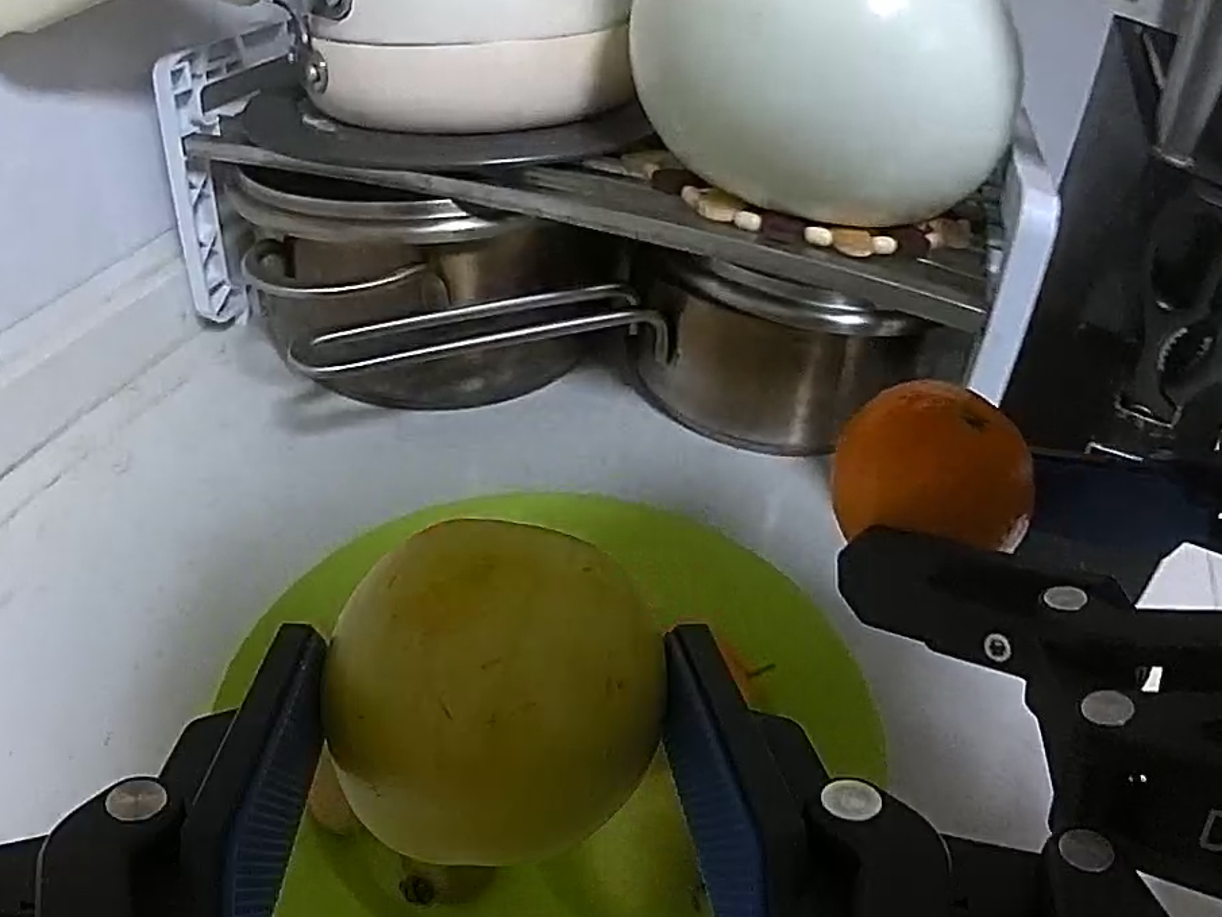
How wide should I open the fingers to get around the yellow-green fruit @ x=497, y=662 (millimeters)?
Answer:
Around 45 millimeters across.
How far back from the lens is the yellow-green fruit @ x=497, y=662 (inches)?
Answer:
3.9 inches from the camera.
